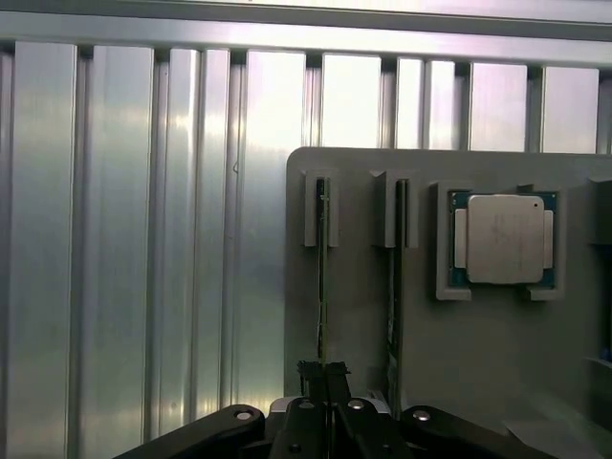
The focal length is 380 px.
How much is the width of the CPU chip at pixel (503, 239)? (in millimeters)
50

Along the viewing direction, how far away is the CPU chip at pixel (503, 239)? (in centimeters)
18.0

